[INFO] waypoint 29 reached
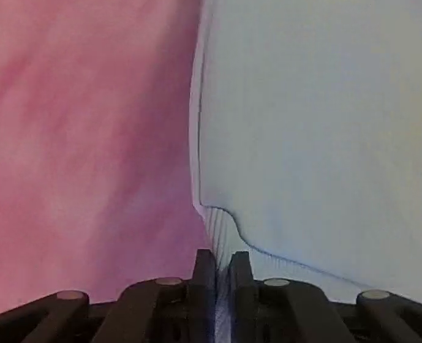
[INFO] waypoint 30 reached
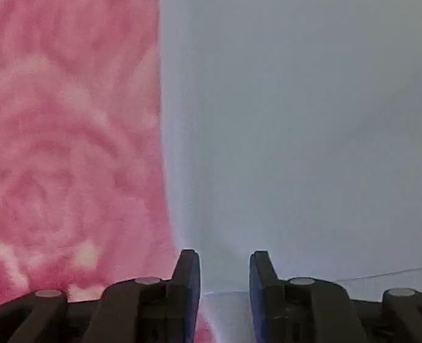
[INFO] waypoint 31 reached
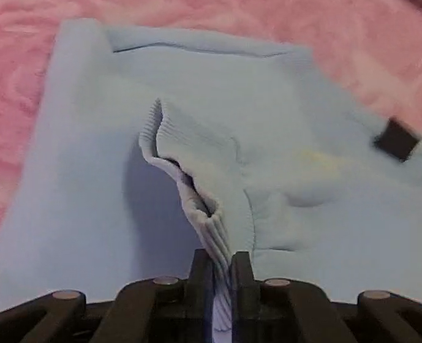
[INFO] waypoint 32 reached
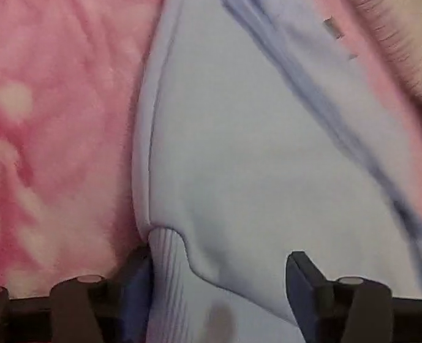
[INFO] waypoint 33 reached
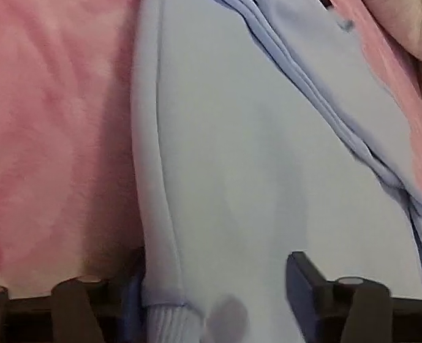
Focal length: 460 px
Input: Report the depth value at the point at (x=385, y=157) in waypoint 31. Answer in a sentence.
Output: It's roughly 29.8 cm from the lens.
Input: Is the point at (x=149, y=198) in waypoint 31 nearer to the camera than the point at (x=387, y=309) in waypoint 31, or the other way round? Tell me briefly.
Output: Should be the point at (x=387, y=309) in waypoint 31.
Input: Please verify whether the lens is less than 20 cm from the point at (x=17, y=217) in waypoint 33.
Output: yes
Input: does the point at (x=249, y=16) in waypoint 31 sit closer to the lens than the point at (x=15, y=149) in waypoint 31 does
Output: no
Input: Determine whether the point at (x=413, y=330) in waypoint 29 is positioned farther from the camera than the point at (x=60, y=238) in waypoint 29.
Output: no
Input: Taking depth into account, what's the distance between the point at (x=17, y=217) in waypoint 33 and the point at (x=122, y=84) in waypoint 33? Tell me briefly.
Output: roughly 8.1 cm
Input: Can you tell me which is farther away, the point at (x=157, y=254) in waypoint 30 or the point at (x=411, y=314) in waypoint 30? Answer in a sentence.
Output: The point at (x=157, y=254) in waypoint 30 sits farther back.
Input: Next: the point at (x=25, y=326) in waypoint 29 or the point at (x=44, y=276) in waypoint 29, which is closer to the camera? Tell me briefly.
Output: Should be the point at (x=25, y=326) in waypoint 29.
